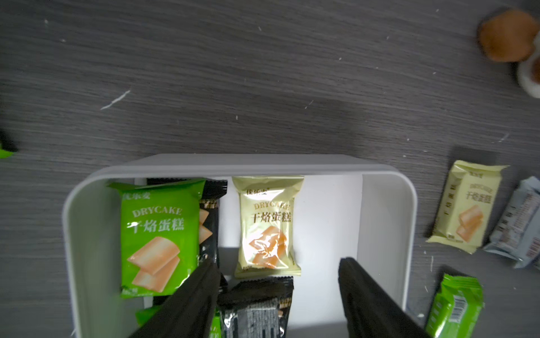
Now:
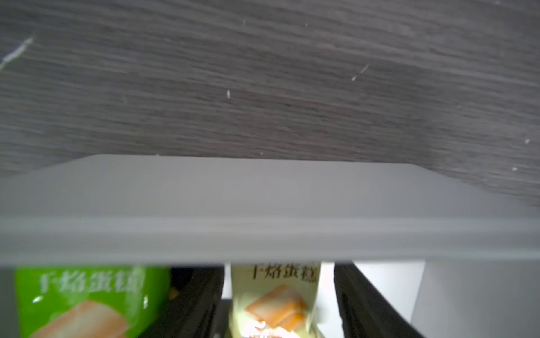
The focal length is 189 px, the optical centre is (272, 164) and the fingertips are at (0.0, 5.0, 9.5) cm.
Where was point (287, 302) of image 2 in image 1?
[274, 237]
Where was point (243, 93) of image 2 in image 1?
[245, 117]
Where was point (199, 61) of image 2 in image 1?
[220, 100]
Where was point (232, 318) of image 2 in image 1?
[241, 251]
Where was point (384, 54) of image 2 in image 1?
[321, 94]
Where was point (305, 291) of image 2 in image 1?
[284, 228]
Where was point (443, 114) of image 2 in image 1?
[357, 125]
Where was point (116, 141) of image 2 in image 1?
[171, 146]
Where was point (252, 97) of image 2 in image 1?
[250, 119]
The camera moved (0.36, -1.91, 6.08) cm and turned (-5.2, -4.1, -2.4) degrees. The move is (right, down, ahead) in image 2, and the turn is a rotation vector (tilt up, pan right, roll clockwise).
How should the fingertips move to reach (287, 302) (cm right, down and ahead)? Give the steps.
Match in image 1: (274, 237)
Lens distortion: small
With the camera's turn undone = (274, 237) rotated by (5.2, 4.1, 2.4) degrees = (285, 218)
Disparity in y = 218 - 302 = -84 px
Pixels from centre = 218 - 164 = 54 px
Depth = (focal length × move down - pixels from centre × move ahead) / disparity = (189 × (-1.91) - 54 × 6.08) / (-84) = (-360.99 - 328.32) / (-84) = -689.31 / (-84) = 8.2 cm
Right of the camera ≈ 0.7 cm
Down from the camera ≈ 5.6 cm
Offset = (right, down, depth) - fingertips = (0.7, 5.6, 8.2) - (0.0, 5.0, 9.5) = (0.7, 0.6, -1.3) cm
Would closing now pinch that exact spot? yes
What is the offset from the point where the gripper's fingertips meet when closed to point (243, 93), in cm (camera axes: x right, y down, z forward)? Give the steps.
Match in image 1: (245, 117)
Lens distortion: small
With the camera's turn undone = (245, 117) rotated by (5.2, 4.1, 2.4) degrees = (261, 98)
Disparity in x = 261 - 243 = 18 px
Pixels from centre = 261 - 272 = -11 px
Depth = (focal length × move right - pixels from centre × move ahead) / disparity = (189 × 0.36 - (-11) × 6.08) / 18 = (68.04 - (-66.88)) / 18 = 134.92 / 18 = 7.5 cm
Right of the camera ≈ -1.1 cm
Down from the camera ≈ -2.6 cm
Offset = (right, down, depth) - fingertips = (-1.1, -2.6, 7.5) - (0.0, 5.0, 9.5) = (-1.1, -7.6, -2.0) cm
Would closing now pinch that exact spot? no
